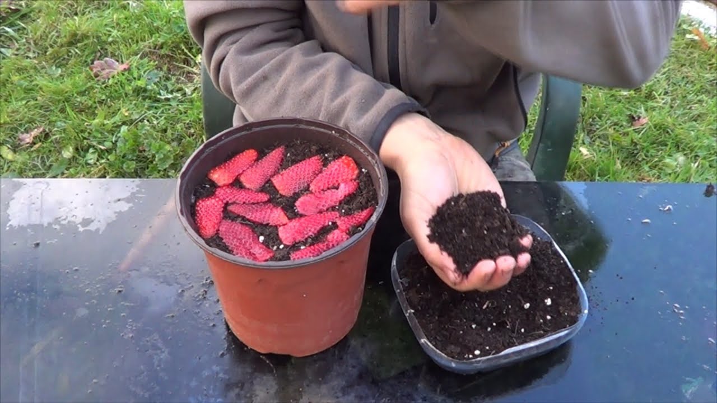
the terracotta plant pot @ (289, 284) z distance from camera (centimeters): 90
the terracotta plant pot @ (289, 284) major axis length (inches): 9
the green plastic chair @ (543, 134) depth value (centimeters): 131
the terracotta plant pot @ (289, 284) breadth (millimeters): 154
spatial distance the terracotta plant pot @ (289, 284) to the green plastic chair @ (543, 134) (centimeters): 53
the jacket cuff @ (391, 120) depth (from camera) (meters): 1.07
